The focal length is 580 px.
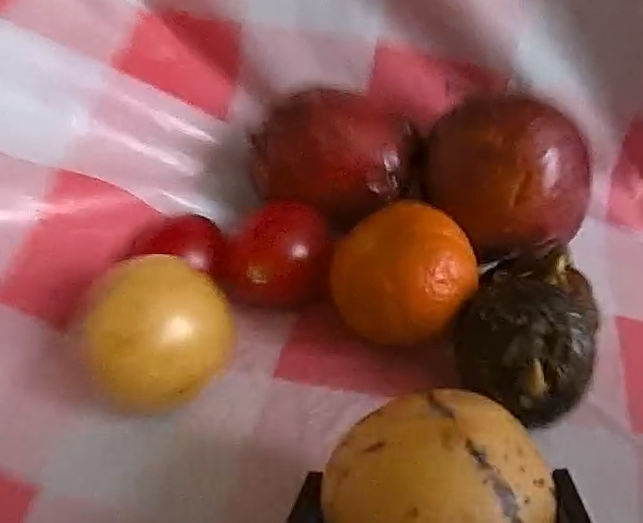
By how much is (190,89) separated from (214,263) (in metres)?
0.09

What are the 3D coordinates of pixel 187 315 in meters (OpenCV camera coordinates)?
(-0.036, 0.014, 0.152)

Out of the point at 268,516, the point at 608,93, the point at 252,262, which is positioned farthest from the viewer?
the point at 608,93

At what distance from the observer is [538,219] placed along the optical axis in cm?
18.4

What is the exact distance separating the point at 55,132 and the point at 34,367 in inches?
3.27

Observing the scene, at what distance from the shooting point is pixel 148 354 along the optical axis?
0.15 metres

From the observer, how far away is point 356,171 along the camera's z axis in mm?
198

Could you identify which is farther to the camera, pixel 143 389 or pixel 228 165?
pixel 228 165

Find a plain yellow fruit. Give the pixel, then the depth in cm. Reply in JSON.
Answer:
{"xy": [157, 332], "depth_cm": 14.8}

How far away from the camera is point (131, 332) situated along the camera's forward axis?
0.483 feet

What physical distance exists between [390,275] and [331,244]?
3.4 centimetres

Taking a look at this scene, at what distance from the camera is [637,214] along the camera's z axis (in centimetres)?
23.3

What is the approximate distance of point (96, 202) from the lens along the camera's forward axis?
192mm

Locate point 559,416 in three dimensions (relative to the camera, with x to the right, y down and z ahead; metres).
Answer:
(0.067, 0.044, 0.149)

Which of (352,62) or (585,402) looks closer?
(585,402)

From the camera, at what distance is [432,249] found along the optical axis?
166mm

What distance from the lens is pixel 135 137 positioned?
213mm

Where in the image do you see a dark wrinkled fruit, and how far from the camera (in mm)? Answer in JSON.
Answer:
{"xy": [525, 332], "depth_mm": 148}

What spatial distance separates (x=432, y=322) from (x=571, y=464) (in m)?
0.06
